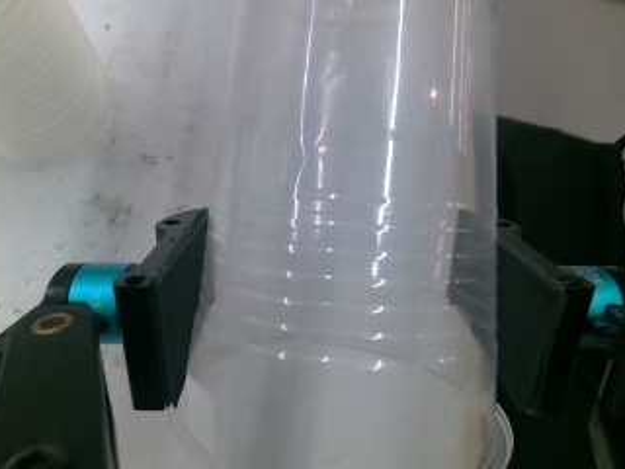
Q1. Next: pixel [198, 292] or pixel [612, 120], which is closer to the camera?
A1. Pixel [198, 292]

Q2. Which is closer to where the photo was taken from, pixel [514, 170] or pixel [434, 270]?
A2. Pixel [434, 270]

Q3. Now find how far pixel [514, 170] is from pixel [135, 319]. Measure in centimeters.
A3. 32.2 cm

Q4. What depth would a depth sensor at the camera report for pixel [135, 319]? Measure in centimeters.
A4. 7.4 cm

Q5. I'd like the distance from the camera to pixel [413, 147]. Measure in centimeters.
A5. 8.1 cm

